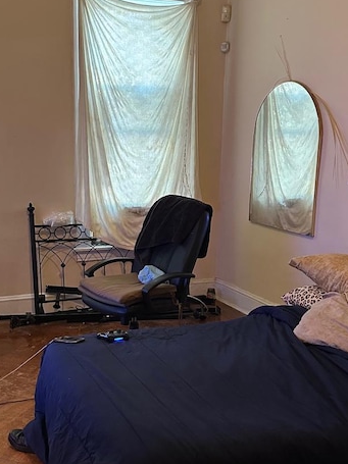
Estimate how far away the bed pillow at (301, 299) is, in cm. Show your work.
Endpoints: (287, 306), (320, 288)
Physical size: about 19.3 cm
Size in pixels = sqrt((320 - 287)^2 + (306 - 288)^2) = 38 px
Focal length: about 600 px
Distance from the camera = focal length * physical size / size in pixels = 600 * 19.3 / 38 = 304.7 cm
